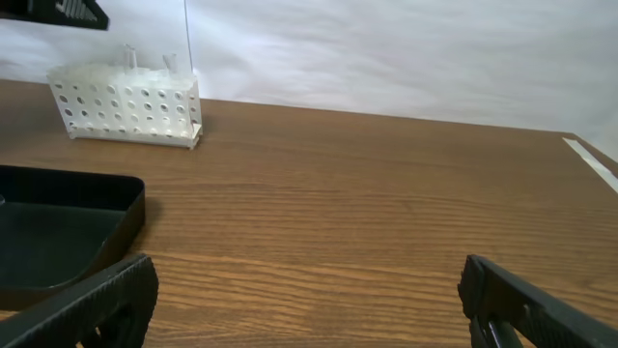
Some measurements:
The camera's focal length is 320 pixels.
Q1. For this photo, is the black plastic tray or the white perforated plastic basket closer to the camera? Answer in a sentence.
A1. Of the black plastic tray and the white perforated plastic basket, nearest the camera position is the black plastic tray.

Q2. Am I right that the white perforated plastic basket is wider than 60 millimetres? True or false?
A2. true

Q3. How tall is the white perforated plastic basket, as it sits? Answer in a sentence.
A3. The white perforated plastic basket stands 92 millimetres high.

